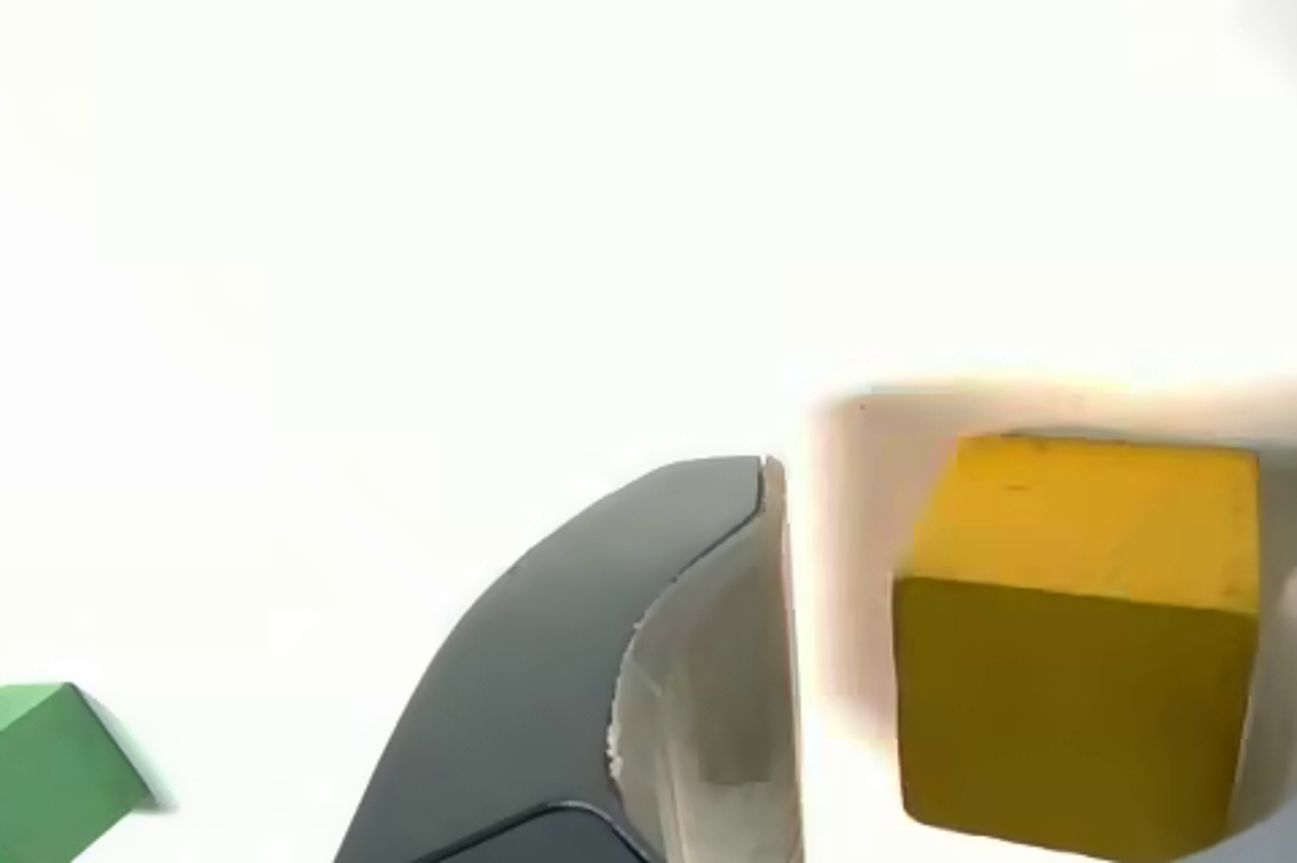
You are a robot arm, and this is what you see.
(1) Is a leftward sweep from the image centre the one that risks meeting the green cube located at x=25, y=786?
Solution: yes
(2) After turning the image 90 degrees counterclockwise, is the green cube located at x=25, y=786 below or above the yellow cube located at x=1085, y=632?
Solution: below
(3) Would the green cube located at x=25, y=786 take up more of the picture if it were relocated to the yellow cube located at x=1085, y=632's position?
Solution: yes
